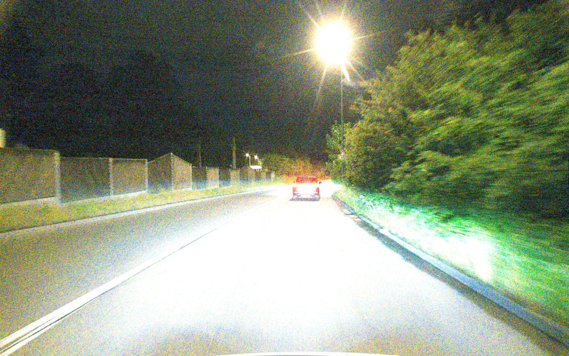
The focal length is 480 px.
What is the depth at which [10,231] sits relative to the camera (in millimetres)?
12117

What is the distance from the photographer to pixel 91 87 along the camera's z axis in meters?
79.1

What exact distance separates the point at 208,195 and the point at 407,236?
75.4 ft

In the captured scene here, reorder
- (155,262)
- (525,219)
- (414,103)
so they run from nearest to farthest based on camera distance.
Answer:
(525,219), (155,262), (414,103)

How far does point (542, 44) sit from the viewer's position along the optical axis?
10335 millimetres

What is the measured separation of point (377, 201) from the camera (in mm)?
16088

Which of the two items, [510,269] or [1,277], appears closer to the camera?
[510,269]

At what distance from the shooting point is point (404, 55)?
12037 mm

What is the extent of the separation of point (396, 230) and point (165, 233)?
6.07m

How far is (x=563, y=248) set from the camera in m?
5.62

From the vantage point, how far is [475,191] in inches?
328

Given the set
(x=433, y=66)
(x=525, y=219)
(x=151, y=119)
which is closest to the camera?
(x=525, y=219)

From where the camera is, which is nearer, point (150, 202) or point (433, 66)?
point (433, 66)

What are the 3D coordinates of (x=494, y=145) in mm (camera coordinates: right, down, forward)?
(3592, -498, 8390)

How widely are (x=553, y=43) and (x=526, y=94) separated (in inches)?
64.2

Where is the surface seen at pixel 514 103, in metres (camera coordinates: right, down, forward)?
(4.12, -1.24, 8.77)

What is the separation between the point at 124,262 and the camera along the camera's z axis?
27.3ft

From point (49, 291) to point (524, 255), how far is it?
6199 millimetres

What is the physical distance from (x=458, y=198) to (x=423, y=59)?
13.3 ft

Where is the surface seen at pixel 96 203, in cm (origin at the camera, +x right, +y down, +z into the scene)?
(-740, 103, 1842)

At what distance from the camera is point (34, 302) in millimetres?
5760

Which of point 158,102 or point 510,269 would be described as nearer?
point 510,269

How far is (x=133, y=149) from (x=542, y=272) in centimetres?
6421
